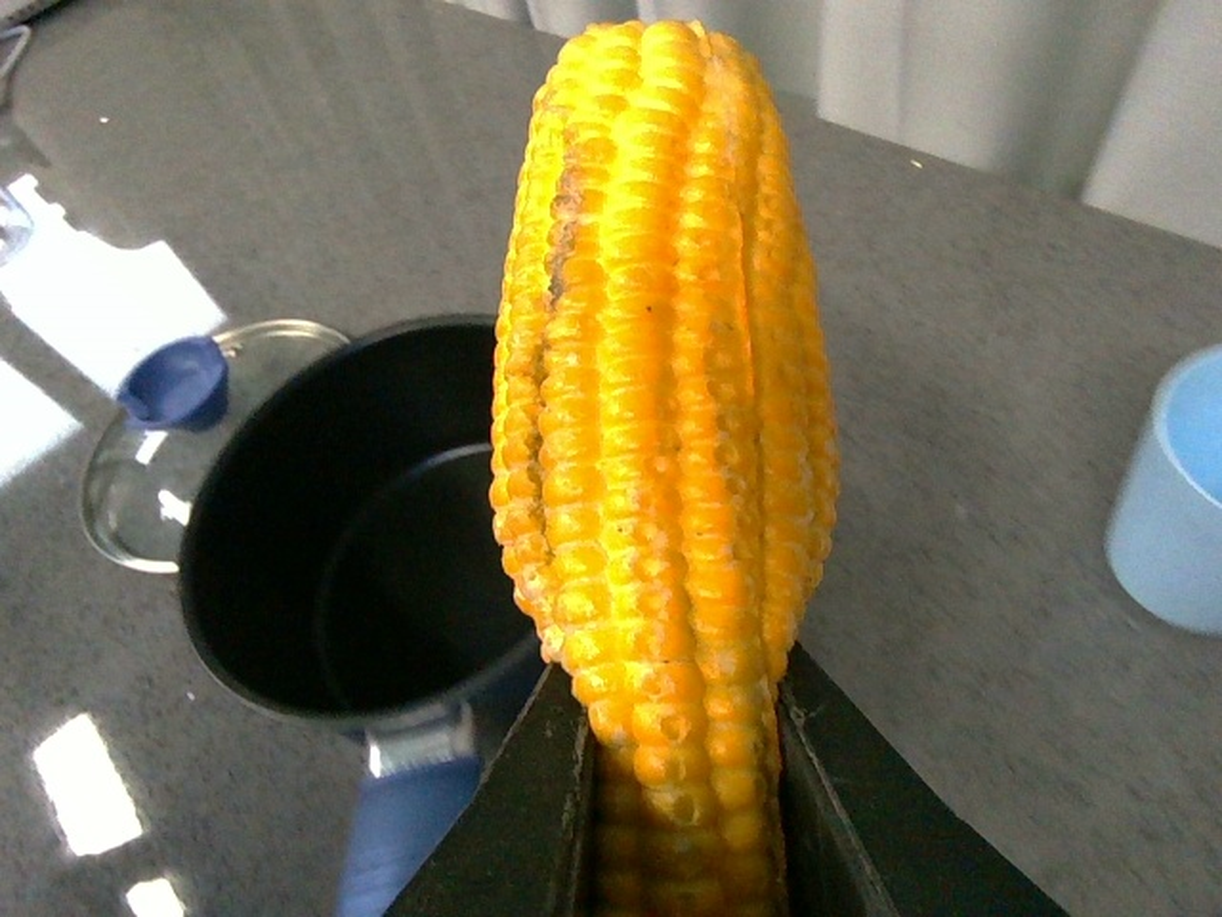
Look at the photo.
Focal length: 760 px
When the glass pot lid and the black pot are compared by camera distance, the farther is the glass pot lid.
